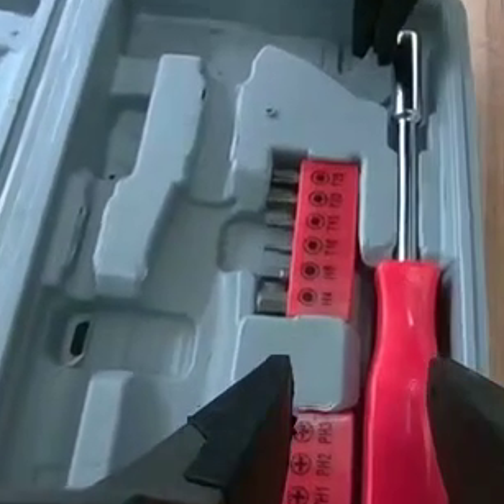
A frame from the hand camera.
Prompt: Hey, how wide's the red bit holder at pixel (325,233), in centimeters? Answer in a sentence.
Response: The width across the red bit holder at pixel (325,233) works out to 2 cm.

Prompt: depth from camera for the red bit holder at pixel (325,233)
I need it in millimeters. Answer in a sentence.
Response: The estimated depth of the red bit holder at pixel (325,233) from the camera is 142 mm.

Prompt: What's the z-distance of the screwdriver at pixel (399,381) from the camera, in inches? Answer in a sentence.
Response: Looking through the camera, the screwdriver at pixel (399,381) is about 5 in away.

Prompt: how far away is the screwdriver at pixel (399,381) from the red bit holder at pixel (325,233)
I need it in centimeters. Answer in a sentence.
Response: The segment joining the red bit holder at pixel (325,233) and the screwdriver at pixel (399,381) has a length of 4 cm.

